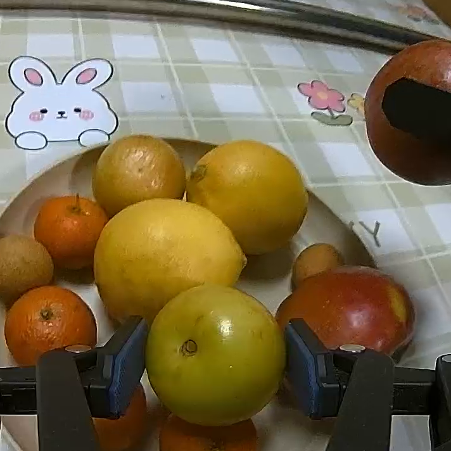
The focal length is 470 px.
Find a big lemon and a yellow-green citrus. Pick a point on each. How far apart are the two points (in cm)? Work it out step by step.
Big lemon: pixel (166, 256), depth ≈ 17.7 cm
Yellow-green citrus: pixel (216, 353), depth ≈ 12.4 cm
Gap in the image plane ≈ 2.9 cm
Depth gap = 17.7 − 12.4 = 5.3 cm
Distance = √(gap in the image plane² + depth gap²) = √(2.9² + 5.3²) = 6.0 cm
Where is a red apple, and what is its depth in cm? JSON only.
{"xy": [349, 308], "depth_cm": 17.8}
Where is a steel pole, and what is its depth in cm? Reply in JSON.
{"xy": [126, 0], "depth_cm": 36.1}
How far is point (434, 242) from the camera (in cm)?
30.5
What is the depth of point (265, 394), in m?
0.128
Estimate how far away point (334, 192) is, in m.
0.308
